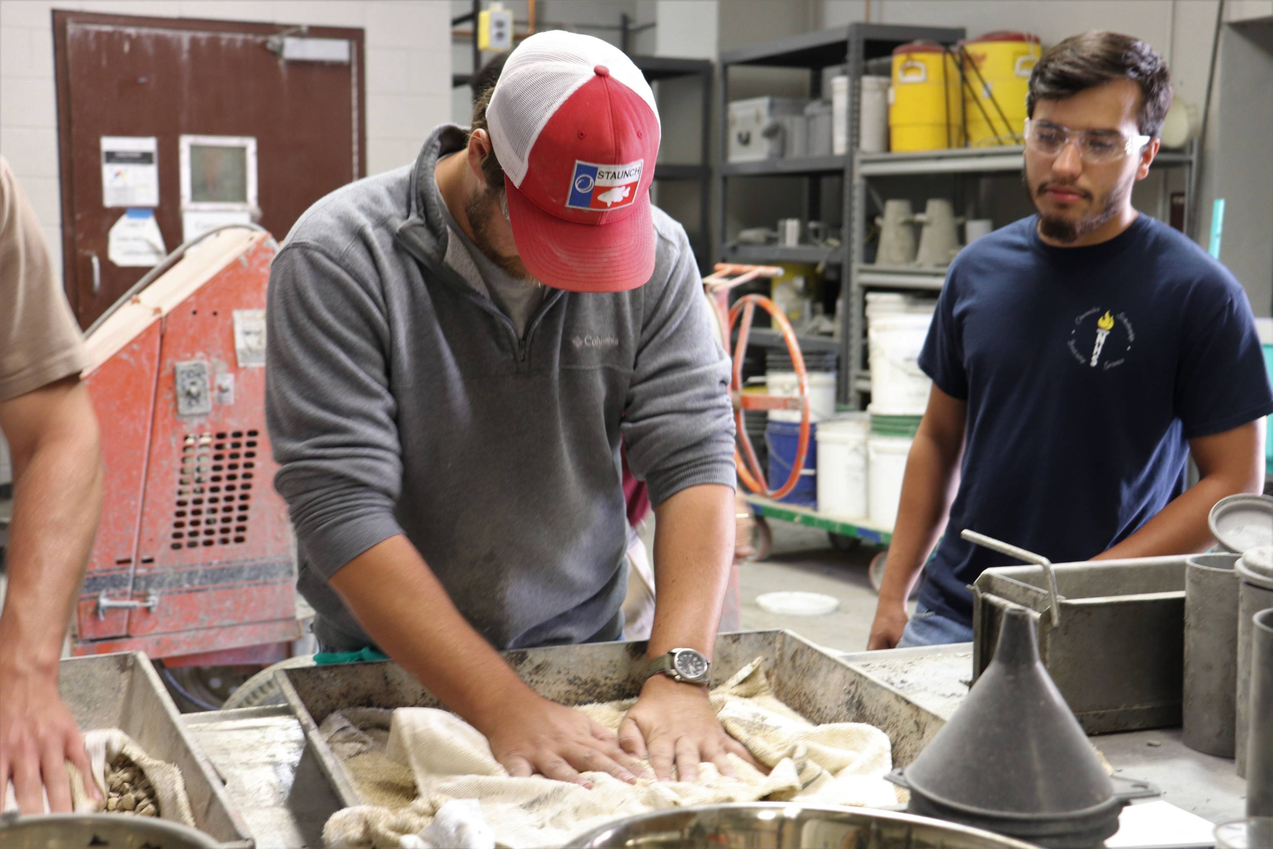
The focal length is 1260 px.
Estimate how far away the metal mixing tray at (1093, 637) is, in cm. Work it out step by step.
Endpoints: (973, 645), (1183, 645)
True span ≈ 24.2 cm
Span in the image = 1183 - 973 = 210 px
Depth = focal length × true span / span in the image = 1260 × 24.2 / 210 = 145.2 cm
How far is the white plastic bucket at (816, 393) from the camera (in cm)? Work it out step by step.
Endpoints: (767, 392), (836, 392)
True span ≈ 32.1 cm
Span in the image = 836 - 767 = 69 px
Depth = focal length × true span / span in the image = 1260 × 32.1 / 69 = 586.2 cm
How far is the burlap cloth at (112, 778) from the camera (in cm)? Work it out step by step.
Endpoints: (64, 766), (183, 781)
True span ≈ 10.8 cm
Span in the image = √((183 - 64)² + (781 - 766)²) = 120 px
Depth = focal length × true span / span in the image = 1260 × 10.8 / 120 = 113.4 cm
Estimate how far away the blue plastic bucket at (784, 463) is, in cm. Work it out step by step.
Endpoints: (792, 421), (792, 503)
True span ≈ 36.9 cm
Span in the image = 503 - 421 = 82 px
Depth = focal length × true span / span in the image = 1260 × 36.9 / 82 = 567.0 cm
